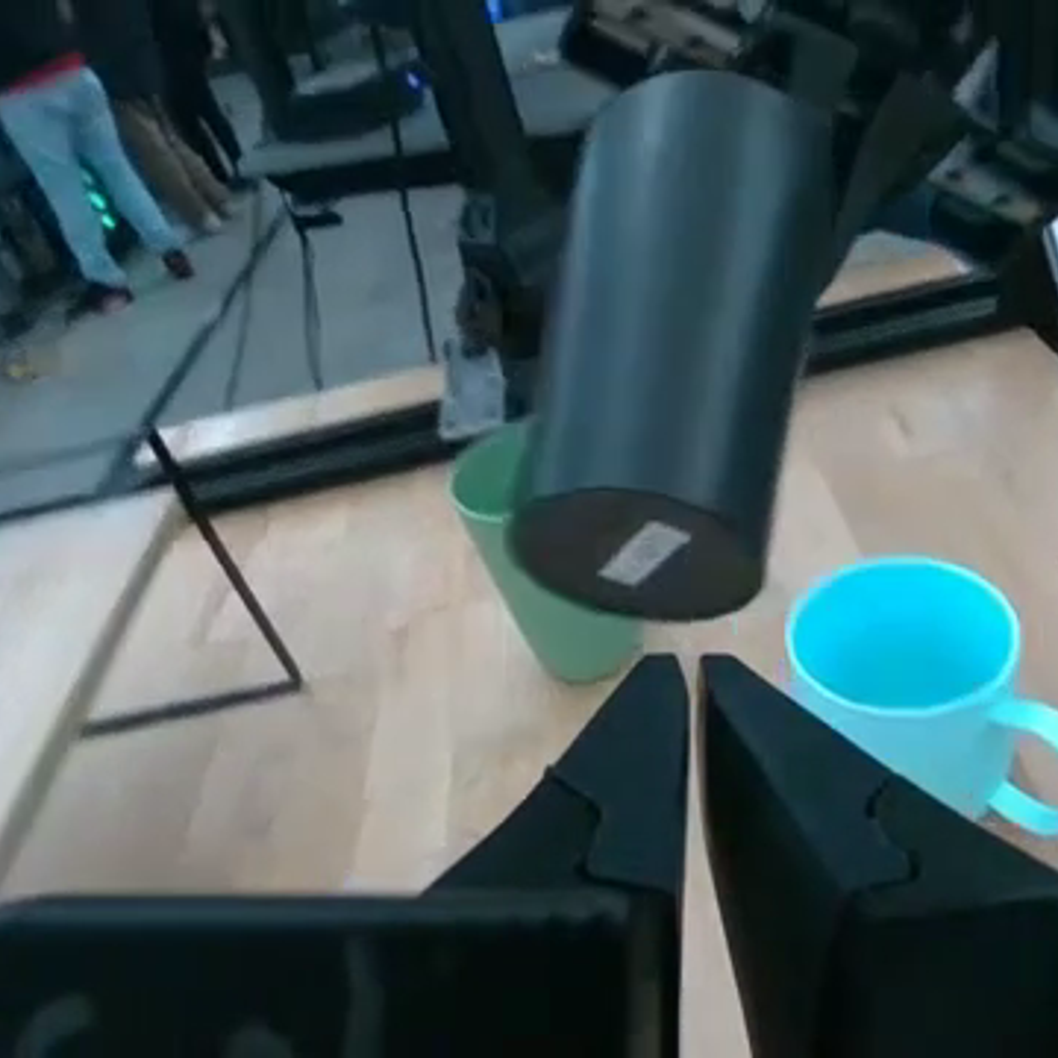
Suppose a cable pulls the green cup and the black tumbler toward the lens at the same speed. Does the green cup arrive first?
no

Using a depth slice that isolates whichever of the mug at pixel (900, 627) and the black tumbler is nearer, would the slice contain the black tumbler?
yes

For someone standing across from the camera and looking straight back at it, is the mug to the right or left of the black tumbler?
left

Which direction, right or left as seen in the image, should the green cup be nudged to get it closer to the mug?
right

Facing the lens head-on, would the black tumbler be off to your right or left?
left

